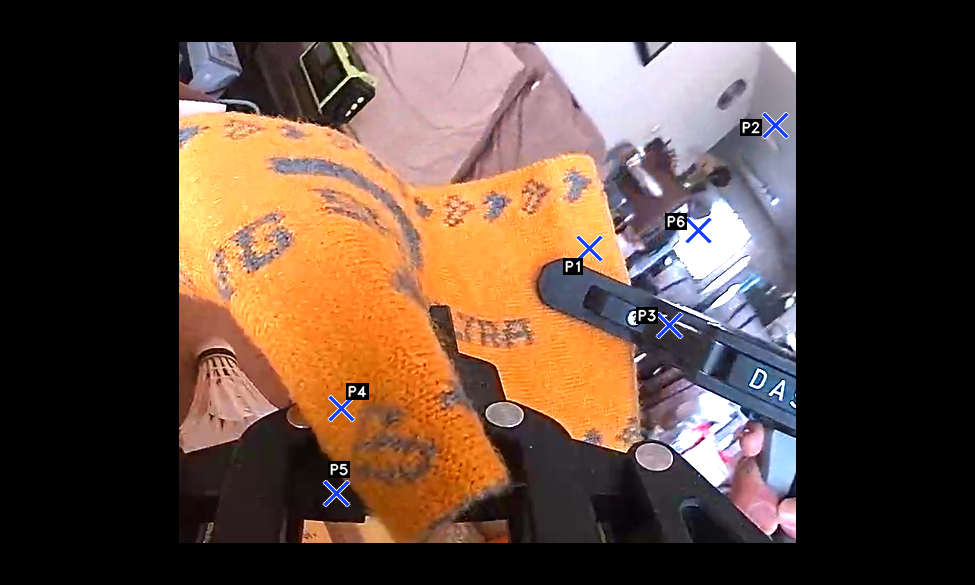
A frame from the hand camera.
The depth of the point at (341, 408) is 73 millimeters.
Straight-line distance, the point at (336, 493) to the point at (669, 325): 115 millimeters.
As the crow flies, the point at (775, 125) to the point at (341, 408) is 4450 millimeters.
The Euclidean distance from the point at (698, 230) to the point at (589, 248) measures 4312 millimeters.
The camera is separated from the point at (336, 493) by 78 millimeters.
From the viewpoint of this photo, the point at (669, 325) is 152 millimeters away.
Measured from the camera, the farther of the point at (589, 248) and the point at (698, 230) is the point at (698, 230).
